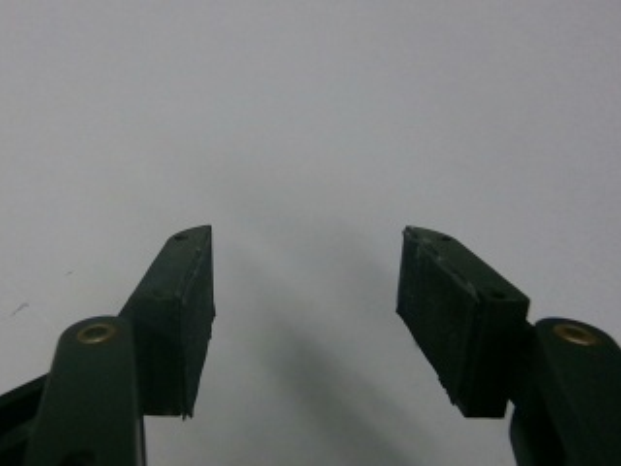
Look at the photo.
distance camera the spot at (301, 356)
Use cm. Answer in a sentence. The distance from the camera to the spot at (301, 356) is 14 centimeters.
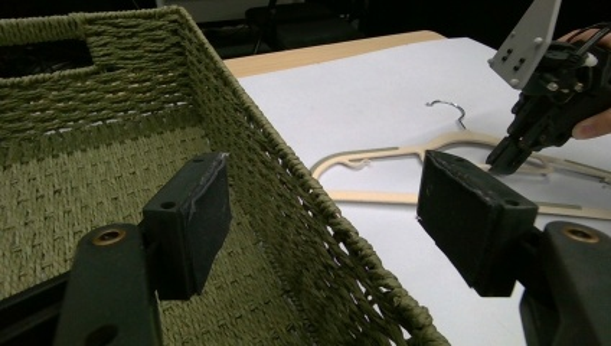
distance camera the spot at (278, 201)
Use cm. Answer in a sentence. The distance from the camera to the spot at (278, 201) is 20 centimeters.
